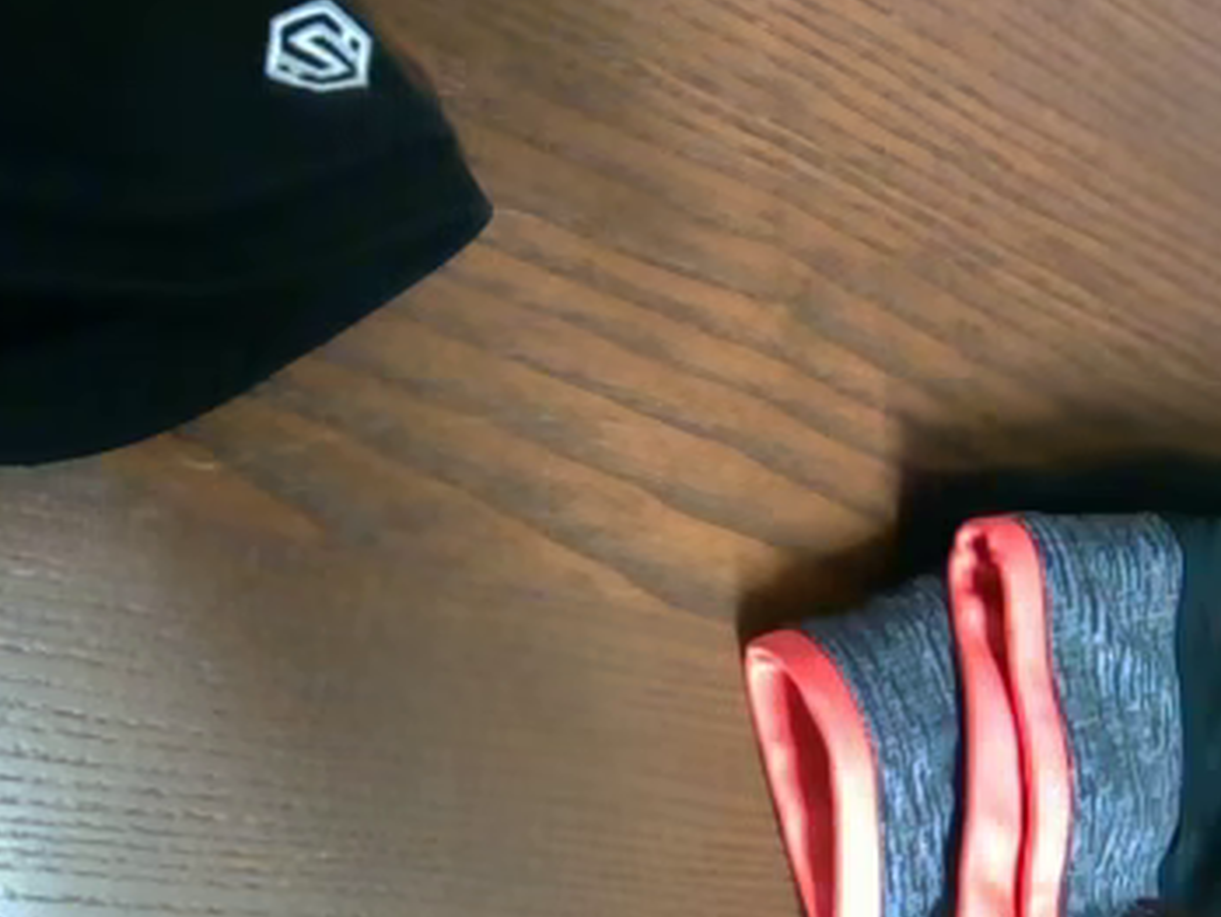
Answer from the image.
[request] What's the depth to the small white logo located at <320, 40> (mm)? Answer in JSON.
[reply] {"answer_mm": 192}
